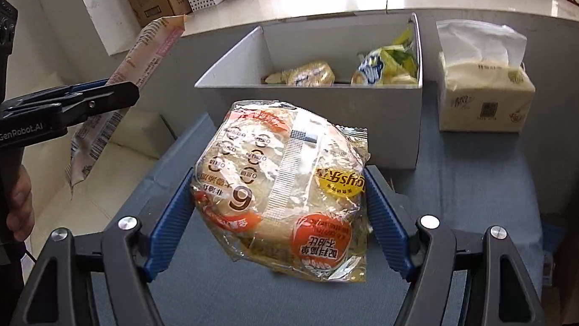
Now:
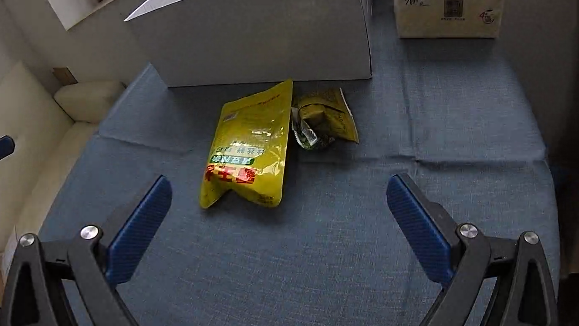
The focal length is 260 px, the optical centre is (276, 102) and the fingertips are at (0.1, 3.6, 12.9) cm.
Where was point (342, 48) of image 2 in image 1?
[397, 146]
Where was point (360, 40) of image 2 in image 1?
[414, 143]
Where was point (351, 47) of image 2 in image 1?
[405, 148]
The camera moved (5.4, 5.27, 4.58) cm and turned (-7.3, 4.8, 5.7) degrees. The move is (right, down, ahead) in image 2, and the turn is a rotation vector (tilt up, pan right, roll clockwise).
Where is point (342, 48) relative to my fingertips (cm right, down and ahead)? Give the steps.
Match in image 1: (397, 146)
Lens distortion: too large to triangulate
Estimated depth ≈ 23.3 cm
Right of the camera ≈ 6.1 cm
Down from the camera ≈ -4.9 cm
From the fingertips = (right, down, depth) - fingertips = (6.1, -4.9, 23.3) - (0.1, 3.6, 12.9) = (6.0, -8.5, 10.4) cm
Would closing now pinch that exact spot? no
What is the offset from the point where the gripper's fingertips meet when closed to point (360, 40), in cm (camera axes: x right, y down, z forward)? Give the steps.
Match in image 1: (414, 143)
Lens distortion: too large to triangulate
Estimated depth ≈ 21.9 cm
Right of the camera ≈ 7.6 cm
Down from the camera ≈ -5.5 cm
From the fingertips = (right, down, depth) - fingertips = (7.6, -5.5, 21.9) - (0.1, 3.6, 12.9) = (7.5, -9.1, 9.0) cm
Would closing now pinch that exact spot? no
